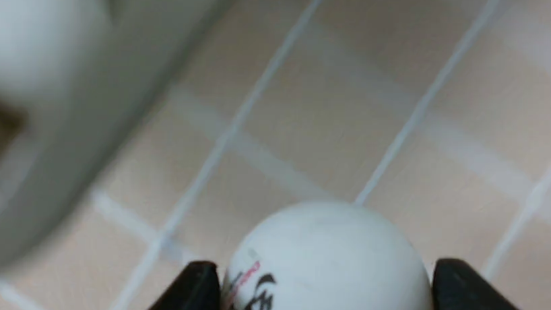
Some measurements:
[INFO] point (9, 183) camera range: 0.11 m
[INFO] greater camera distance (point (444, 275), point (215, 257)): point (215, 257)
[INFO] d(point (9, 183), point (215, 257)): 0.10 m
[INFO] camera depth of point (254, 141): 0.20 m
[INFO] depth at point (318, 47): 0.20 m
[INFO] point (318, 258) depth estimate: 0.10 m
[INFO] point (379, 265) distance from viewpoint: 0.10 m
